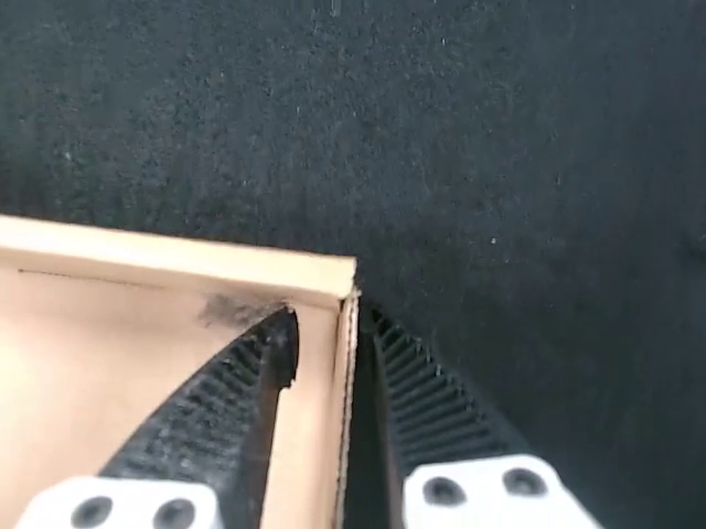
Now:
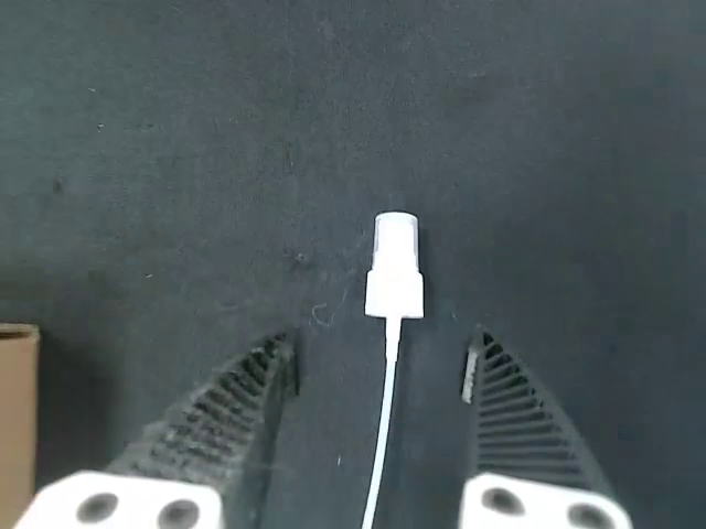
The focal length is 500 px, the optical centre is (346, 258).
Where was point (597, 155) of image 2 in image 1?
out of view
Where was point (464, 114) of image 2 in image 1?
out of view
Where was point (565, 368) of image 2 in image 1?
out of view
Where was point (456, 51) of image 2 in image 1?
out of view
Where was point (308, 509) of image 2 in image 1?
out of view
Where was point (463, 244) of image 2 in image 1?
out of view
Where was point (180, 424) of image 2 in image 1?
on the gripper
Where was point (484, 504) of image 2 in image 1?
on the gripper
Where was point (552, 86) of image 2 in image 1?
out of view
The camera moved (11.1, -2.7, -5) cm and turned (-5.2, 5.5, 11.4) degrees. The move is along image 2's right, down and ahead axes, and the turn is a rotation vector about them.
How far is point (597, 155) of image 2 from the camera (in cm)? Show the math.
Same point in image 1: out of view, so can't triangulate
Depth ≈ 22.2 cm
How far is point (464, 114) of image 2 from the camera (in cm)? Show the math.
Same point in image 1: out of view, so can't triangulate
Depth ≈ 21.9 cm
